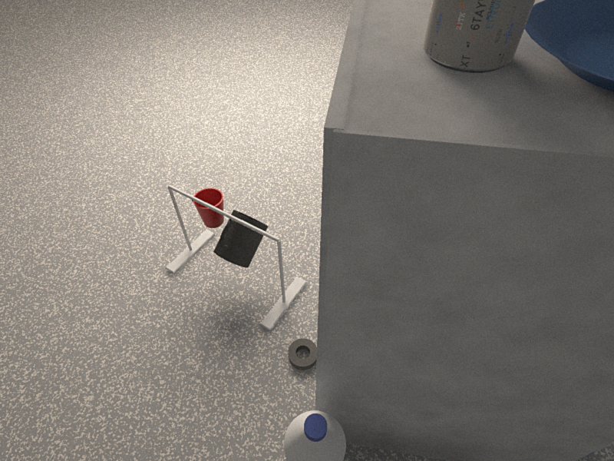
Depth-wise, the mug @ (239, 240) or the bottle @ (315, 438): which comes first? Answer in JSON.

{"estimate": "bottle"}

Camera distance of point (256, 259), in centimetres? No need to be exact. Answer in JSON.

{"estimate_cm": 109}

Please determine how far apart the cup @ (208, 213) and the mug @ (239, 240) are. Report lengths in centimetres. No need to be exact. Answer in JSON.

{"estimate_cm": 10}

